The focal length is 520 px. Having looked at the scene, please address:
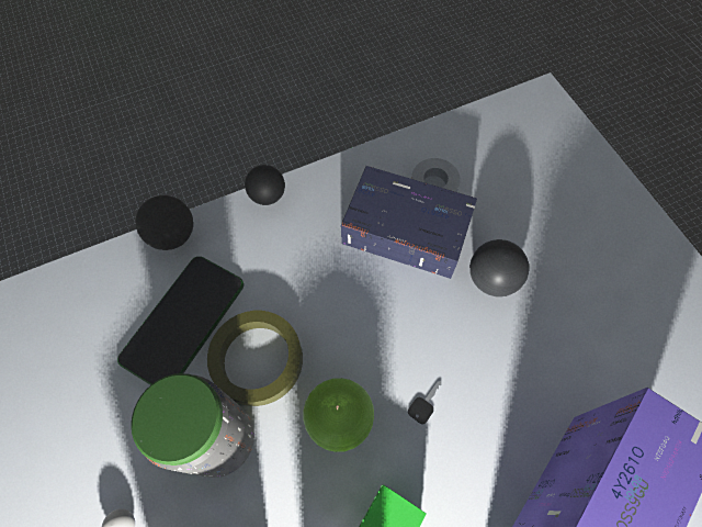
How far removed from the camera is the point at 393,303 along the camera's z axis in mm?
628

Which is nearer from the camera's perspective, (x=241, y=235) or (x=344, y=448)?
(x=344, y=448)

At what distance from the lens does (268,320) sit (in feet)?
1.952

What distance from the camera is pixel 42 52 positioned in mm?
1696

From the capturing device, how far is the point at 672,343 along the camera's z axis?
604 millimetres

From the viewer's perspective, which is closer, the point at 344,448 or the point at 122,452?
the point at 344,448

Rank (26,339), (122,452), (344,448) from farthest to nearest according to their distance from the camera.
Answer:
(26,339) → (122,452) → (344,448)

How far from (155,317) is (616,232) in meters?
0.579

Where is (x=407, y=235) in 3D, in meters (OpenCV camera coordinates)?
(0.066, -0.033, 0.610)

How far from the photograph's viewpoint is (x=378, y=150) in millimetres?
722

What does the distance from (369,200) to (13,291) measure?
44.6 cm

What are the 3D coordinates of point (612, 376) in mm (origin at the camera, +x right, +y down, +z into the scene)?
(294, 126, 589)

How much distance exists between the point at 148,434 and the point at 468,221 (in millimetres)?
405

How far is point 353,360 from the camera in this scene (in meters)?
0.599

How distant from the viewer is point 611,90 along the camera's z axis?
1606 millimetres

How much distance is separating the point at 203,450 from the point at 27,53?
5.838 ft

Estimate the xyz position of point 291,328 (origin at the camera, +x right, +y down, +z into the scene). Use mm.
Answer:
(-67, 73, 590)

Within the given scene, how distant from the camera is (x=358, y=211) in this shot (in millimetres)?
624

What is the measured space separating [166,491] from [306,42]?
1.503m

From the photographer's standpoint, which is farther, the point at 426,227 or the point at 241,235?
the point at 241,235

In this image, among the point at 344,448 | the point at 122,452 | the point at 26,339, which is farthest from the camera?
the point at 26,339

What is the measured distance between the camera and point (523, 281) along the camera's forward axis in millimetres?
589

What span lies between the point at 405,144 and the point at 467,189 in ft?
0.356
